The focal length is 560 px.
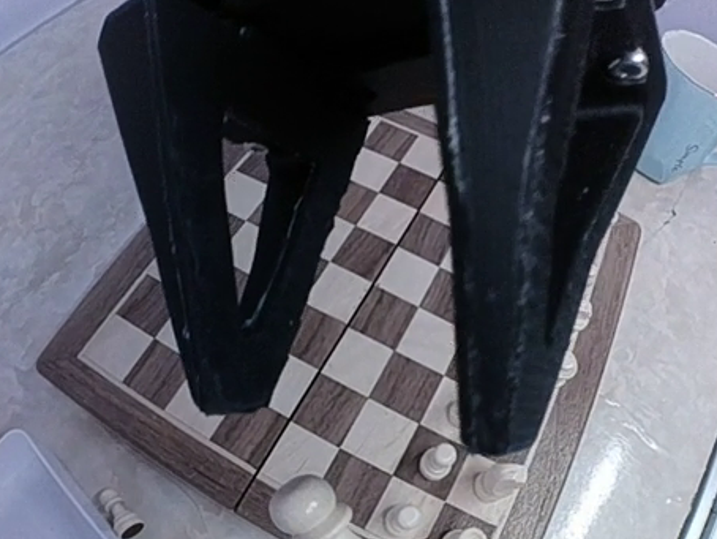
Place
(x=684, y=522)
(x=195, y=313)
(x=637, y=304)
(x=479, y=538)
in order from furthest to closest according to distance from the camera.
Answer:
1. (x=637, y=304)
2. (x=684, y=522)
3. (x=479, y=538)
4. (x=195, y=313)

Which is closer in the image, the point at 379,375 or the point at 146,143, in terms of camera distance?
the point at 146,143

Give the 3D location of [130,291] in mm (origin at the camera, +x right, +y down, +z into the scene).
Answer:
(-133, 12, 307)

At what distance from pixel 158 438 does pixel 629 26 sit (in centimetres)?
26.8

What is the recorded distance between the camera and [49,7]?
51.6cm

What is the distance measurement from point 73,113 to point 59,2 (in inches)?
8.88

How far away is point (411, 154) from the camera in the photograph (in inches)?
14.82

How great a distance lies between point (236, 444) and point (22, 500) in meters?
0.14

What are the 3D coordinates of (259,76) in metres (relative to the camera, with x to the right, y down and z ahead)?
(-0.019, -0.038, 0.104)

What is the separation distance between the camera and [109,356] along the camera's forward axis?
0.936ft

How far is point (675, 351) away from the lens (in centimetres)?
34.0

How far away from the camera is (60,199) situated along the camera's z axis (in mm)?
369

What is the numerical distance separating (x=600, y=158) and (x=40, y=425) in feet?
1.06

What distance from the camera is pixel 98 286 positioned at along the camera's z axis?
0.31 m

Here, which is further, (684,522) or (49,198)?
(49,198)

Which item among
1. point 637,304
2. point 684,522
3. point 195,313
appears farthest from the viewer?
point 637,304

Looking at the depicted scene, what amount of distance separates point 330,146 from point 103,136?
0.35m

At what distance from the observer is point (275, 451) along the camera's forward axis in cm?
26.5

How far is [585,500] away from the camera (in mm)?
284

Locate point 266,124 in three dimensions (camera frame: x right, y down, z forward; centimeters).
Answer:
(-1.8, -2.8, 10.6)

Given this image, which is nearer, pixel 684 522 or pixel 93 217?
pixel 684 522

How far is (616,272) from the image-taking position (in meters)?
0.34

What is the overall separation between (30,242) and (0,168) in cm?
9.2
